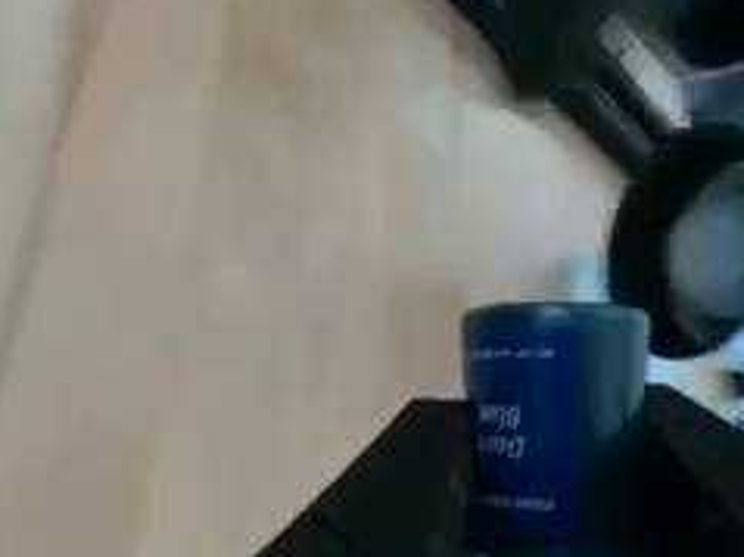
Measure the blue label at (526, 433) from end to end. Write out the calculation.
True span: about 2.1 cm
Endpoints: (519, 317), (533, 547)
Span in pixels = sqrt((533 - 519)^2 + (547 - 317)^2) = 230 px
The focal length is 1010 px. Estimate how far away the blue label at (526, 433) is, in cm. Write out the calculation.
Distance from the camera = focal length * true span / span in pixels = 1010 * 2.1 / 230 = 9.2 cm
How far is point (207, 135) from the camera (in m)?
0.347
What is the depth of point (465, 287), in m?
0.447
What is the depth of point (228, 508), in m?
0.291
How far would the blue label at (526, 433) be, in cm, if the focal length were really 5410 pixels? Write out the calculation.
Distance from the camera = focal length * true span / span in pixels = 5410 * 2.1 / 230 = 49.4 cm
